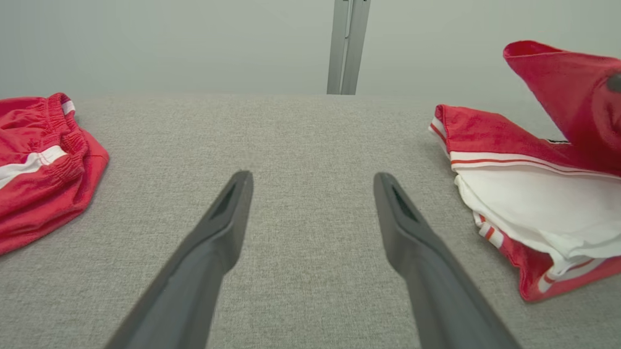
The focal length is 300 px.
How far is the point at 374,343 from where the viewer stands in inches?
7.17

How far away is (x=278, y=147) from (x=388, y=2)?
54.3cm

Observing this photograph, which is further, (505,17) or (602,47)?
(602,47)

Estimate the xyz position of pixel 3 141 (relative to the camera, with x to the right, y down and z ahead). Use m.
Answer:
(-0.280, -0.030, 0.253)

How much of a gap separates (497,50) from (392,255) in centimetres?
87.2

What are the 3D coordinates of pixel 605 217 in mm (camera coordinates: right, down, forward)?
(224, 33, 227)

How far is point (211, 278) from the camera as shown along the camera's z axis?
0.072m

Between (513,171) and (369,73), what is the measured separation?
54.9 centimetres

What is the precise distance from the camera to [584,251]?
7.72 inches

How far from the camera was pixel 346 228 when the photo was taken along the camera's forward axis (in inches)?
9.49

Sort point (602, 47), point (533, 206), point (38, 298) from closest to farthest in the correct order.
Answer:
point (38, 298)
point (533, 206)
point (602, 47)

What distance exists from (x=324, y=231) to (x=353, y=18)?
60.9 centimetres

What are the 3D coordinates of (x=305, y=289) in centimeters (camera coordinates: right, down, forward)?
(-0.3, 7.7, 20.2)

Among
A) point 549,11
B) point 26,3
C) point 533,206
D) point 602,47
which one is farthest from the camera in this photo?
point 602,47

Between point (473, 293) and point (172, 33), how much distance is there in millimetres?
779

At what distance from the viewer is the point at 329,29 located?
69.2cm

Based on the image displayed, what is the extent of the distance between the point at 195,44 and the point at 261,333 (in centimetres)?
68.9

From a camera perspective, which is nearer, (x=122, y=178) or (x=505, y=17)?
(x=122, y=178)

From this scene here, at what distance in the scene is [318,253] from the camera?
0.222m

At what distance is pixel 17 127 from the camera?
28.7 centimetres

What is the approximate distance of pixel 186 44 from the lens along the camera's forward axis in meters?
0.682

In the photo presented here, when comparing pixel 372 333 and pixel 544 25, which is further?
pixel 544 25

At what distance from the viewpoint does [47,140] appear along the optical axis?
0.261 meters
